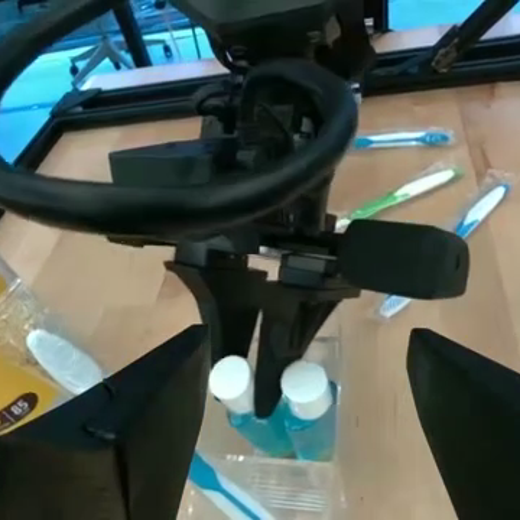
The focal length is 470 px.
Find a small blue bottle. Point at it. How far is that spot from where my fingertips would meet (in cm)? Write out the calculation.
Where the fingertips would meet: pixel (307, 346), depth ≈ 11.0 cm
Small blue bottle: pixel (309, 390), depth ≈ 22.1 cm
Ahead = object depth − fingertip depth = 22.1 − 11.0 = 11.1 cm
Right of the fingertips ≈ 1.1 cm
Down from the fingertips ≈ 4.0 cm
Straight-line distance = √(ahead² + right² + down²) = √(11.1² + 1.1² + 4.0²) = 11.8 cm
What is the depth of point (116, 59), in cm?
289.1
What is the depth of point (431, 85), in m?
0.548
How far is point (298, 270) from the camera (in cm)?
20.8
